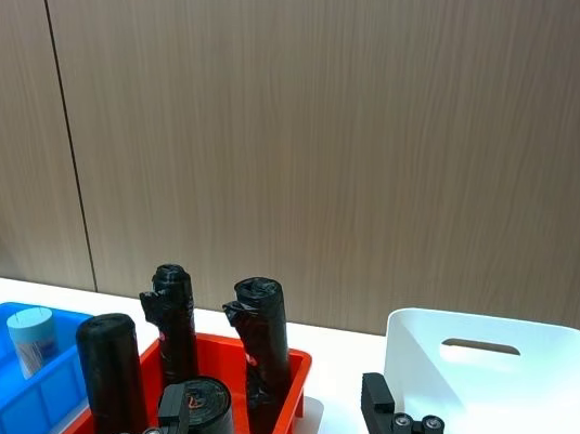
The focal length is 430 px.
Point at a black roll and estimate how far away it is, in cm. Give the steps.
Pixel: (106, 338)
Opposite edges: (89, 405), (143, 398)
Apparent size = √((143 − 89)² + (405 − 398)²) = 54 px
Actual size ≈ 4.2 cm
Depth = focal length × actual size ÷ apparent size = 430 × 4.2 ÷ 54 = 33.4 cm
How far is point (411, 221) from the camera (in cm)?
55.4
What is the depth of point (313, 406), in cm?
48.6
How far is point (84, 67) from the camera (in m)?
0.613
